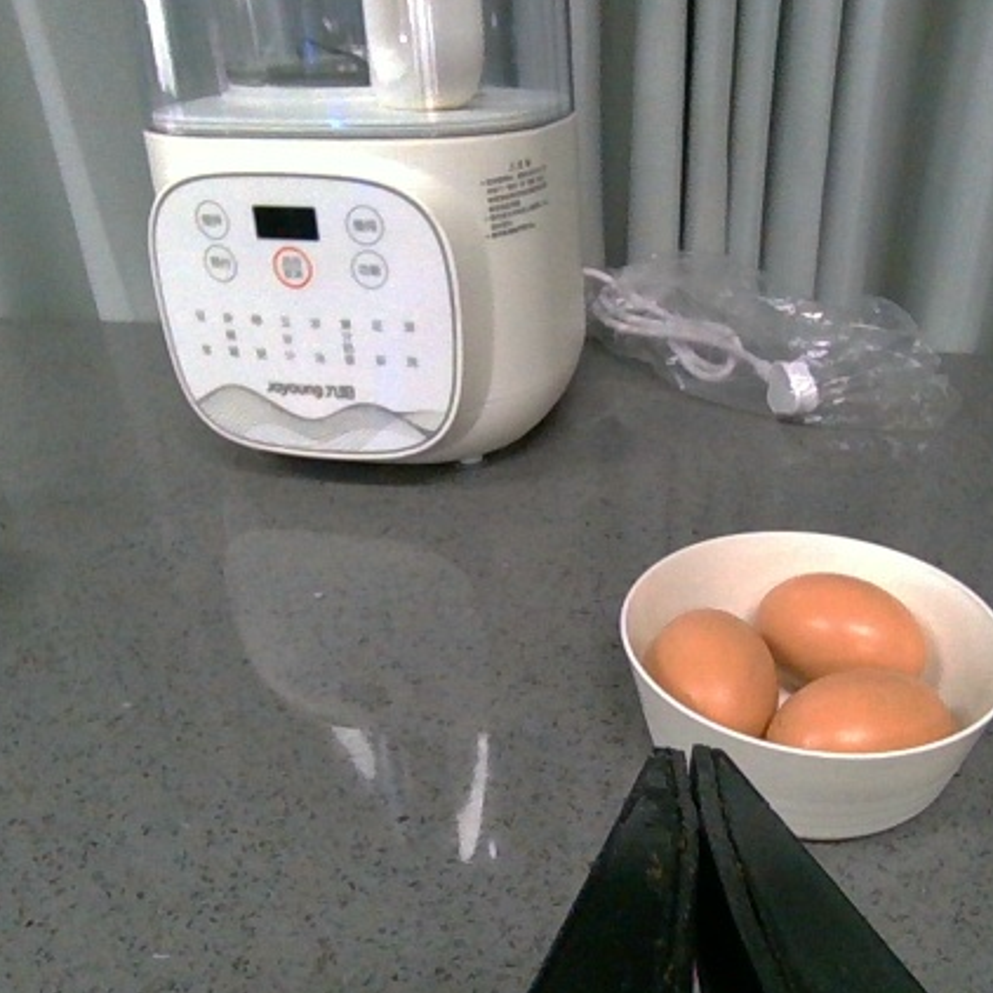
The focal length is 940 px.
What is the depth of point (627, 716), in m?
0.326
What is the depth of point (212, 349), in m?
0.445
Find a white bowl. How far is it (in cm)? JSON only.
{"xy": [824, 794], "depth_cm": 25.1}
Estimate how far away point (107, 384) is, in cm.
62.6
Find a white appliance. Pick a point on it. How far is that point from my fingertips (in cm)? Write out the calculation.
Where the fingertips would meet: at (661, 775), depth ≈ 10.0 cm
White appliance: at (363, 151), depth ≈ 39.2 cm
Ahead = object depth - fingertip depth = 39.2 - 10.0 = 29.2 cm
Right of the fingertips ≈ -10.2 cm
Down from the fingertips ≈ -19.6 cm
Distance = √(ahead² + right² + down²) = √(29.2² + (-10.2)² + (-19.6)²) = 36.6 cm
